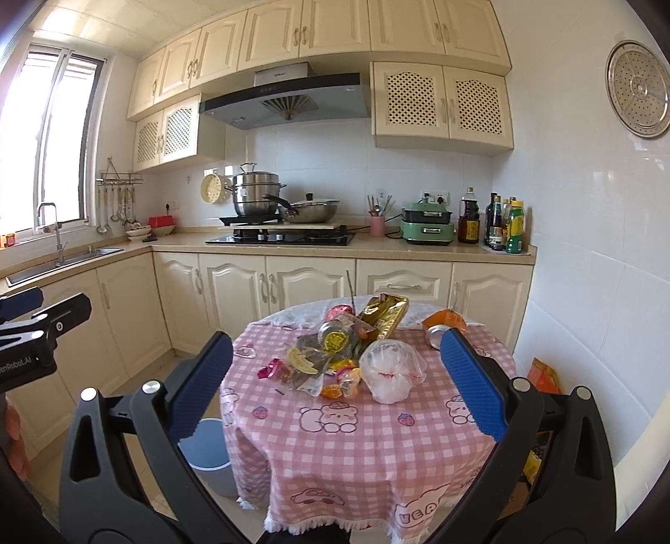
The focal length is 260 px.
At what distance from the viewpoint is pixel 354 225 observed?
1568 mm

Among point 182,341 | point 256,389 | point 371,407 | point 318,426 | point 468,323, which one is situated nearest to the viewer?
point 318,426

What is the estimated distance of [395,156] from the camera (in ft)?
4.797

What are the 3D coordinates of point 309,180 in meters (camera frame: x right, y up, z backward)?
(-0.175, 0.493, -1.589)

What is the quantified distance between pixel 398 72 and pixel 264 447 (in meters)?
1.506

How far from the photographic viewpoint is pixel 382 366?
0.364 meters

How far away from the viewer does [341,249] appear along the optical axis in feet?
3.487

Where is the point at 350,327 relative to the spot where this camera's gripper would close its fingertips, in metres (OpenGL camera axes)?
(0.023, -0.085, -0.317)

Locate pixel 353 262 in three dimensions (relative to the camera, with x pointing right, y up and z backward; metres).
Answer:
(0.067, -0.015, -1.063)

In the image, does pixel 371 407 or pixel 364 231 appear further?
pixel 364 231

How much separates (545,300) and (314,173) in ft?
4.754

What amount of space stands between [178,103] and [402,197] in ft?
5.514

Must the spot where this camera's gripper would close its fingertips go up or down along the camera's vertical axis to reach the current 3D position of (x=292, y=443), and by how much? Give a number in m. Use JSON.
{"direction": "down", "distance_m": 0.192}

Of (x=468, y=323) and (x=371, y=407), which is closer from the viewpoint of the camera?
(x=371, y=407)

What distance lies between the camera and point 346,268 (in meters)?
1.074

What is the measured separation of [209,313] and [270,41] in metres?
1.566

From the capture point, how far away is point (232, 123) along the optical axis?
142.8 centimetres

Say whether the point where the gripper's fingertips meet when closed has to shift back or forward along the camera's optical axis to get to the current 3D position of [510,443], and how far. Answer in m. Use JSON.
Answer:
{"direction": "back", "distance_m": 0.088}

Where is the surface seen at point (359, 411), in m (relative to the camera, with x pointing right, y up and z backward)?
(0.031, -0.215, -0.316)

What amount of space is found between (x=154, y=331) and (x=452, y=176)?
6.843ft

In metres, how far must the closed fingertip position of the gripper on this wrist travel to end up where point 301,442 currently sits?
0.235

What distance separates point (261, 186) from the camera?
1.331 m

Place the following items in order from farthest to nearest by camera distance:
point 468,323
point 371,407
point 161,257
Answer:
point 161,257 → point 468,323 → point 371,407

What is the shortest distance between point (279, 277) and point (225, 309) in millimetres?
384

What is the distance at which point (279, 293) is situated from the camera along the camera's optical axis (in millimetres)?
1161

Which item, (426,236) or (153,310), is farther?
(153,310)

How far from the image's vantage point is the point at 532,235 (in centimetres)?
92.8
